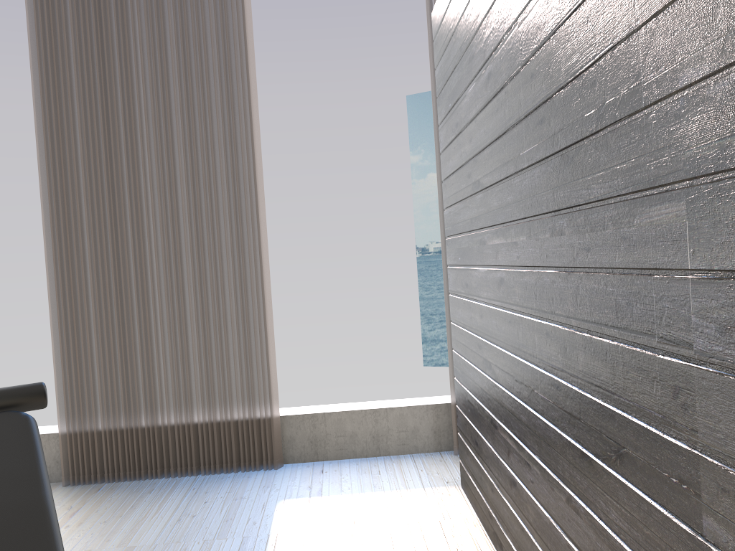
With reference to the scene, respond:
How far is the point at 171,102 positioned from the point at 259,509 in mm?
2048

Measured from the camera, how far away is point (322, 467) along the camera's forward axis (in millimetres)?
3308

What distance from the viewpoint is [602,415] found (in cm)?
123

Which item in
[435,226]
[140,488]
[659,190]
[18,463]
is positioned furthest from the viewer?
[435,226]

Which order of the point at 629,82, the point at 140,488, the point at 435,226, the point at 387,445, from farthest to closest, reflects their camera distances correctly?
the point at 435,226
the point at 387,445
the point at 140,488
the point at 629,82

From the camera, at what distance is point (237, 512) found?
9.09 ft

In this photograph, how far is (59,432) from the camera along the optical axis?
3.27 m

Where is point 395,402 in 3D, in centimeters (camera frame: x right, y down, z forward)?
(16, 70, 352)

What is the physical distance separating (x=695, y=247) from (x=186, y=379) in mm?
2860

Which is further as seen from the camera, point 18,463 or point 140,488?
point 140,488

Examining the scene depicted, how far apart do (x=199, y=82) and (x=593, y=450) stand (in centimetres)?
274

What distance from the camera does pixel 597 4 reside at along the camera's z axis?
1.13 meters

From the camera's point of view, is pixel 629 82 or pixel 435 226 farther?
pixel 435 226

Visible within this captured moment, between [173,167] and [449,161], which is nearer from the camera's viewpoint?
[449,161]

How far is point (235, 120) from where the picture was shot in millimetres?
3283

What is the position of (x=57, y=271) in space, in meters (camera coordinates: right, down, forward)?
(-1.59, -0.02, 3.25)

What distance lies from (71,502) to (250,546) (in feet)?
3.74

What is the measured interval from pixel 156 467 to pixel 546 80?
2.80m

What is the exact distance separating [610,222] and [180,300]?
2580 mm

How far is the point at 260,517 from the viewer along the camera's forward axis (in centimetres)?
270

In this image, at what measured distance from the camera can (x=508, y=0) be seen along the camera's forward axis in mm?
1668

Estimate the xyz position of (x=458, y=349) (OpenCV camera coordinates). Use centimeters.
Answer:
(39, 32, 274)

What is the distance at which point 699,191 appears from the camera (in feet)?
2.81
